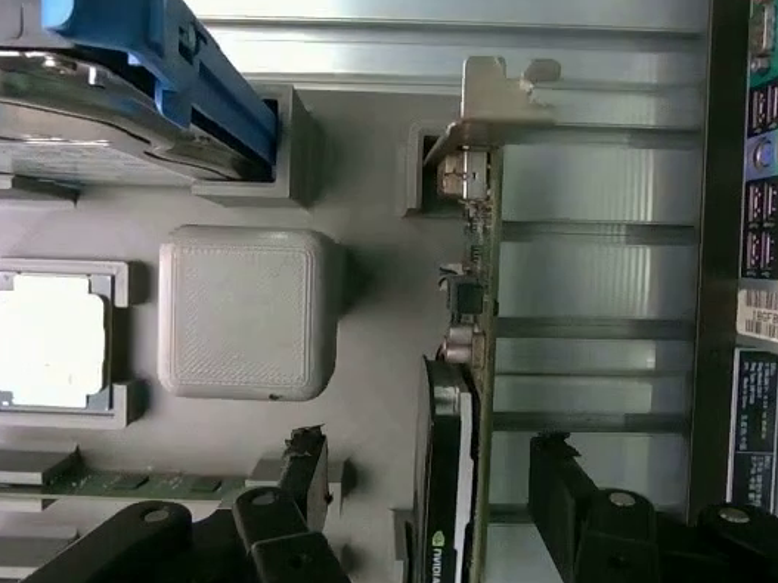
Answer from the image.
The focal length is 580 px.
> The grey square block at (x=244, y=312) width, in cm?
I'd estimate 2.9 centimetres.
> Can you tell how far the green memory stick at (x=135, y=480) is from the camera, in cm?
It's about 22.5 centimetres away.
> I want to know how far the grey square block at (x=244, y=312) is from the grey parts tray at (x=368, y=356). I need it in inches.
~5.8 inches
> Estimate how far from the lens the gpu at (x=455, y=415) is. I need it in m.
It's roughly 0.161 metres from the lens.
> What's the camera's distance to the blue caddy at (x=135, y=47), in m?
Depth: 0.086 metres.
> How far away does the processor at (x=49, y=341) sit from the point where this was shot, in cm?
Looks like 21.8 centimetres.
